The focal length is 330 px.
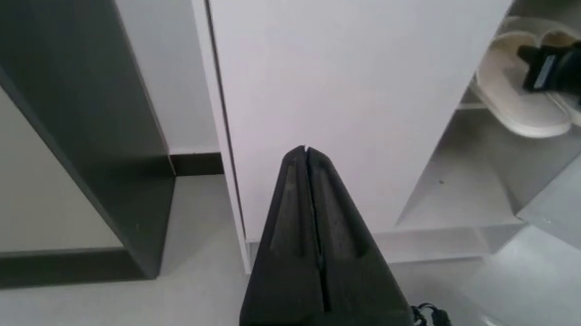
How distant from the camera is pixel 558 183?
0.49m

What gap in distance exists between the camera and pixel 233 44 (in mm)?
288

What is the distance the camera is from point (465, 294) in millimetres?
629

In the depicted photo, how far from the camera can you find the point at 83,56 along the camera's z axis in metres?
0.41

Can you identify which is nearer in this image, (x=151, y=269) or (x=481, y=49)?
(x=481, y=49)

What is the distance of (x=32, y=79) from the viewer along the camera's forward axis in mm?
317

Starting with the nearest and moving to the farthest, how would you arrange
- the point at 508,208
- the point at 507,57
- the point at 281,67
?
the point at 281,67
the point at 507,57
the point at 508,208

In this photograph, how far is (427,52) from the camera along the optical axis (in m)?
0.31

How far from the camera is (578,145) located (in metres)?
0.46

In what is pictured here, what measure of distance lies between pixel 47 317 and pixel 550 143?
2.922 feet

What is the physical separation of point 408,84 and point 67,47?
0.39 m

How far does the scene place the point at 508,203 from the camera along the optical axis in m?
0.59

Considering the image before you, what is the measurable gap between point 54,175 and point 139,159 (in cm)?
19.1

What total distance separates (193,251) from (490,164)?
614 mm

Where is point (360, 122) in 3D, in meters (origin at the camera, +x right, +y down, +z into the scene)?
(0.078, -0.045, 0.370)

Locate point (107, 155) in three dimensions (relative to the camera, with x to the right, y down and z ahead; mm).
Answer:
(-263, -11, 460)

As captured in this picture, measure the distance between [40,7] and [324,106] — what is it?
0.31m

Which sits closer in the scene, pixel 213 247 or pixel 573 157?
pixel 573 157

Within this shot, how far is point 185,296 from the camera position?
1.971ft

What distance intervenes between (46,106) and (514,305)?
0.81 meters

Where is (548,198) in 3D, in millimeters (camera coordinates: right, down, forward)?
(402, 55, 516)

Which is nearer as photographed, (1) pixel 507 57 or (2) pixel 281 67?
(2) pixel 281 67

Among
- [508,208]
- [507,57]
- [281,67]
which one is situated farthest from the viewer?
[508,208]
